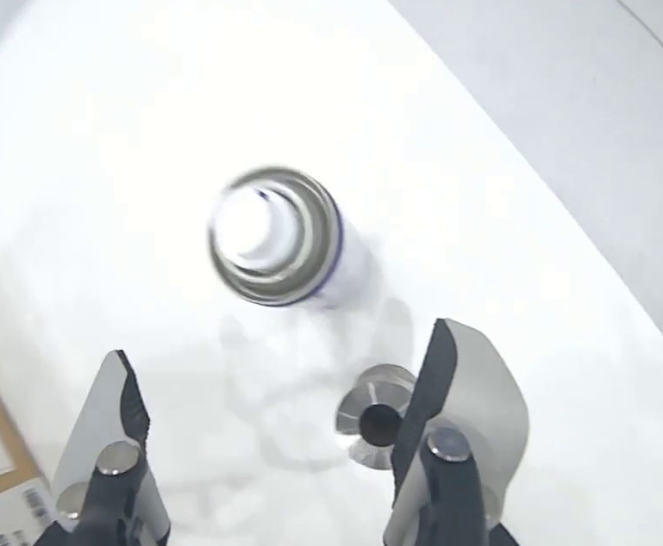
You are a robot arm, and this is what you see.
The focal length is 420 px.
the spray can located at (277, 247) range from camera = 0.123 m
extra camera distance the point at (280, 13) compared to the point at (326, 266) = 0.104 m
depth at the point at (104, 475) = 0.076 m
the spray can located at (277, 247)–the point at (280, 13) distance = 0.178 m
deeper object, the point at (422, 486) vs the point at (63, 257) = the point at (63, 257)
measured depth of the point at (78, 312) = 0.254 m
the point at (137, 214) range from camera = 0.250 m
